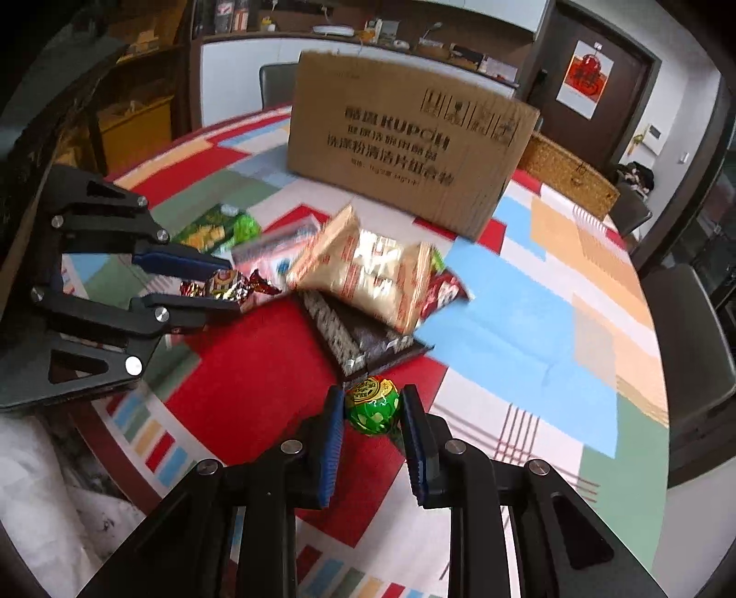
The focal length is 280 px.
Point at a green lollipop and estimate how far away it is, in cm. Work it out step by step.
Position in the image: (371, 405)
Edges: (372, 376), (372, 436)
Size in pixels = 436 − 376 = 60 px
Physical size ≈ 2.5 cm
Depth = focal length × physical size ÷ size in pixels = 280 × 2.5 ÷ 60 = 11.7 cm
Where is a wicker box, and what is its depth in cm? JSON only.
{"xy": [570, 176], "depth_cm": 45.9}
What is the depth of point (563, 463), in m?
0.150
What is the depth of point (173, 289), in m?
0.179
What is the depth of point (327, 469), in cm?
7.5
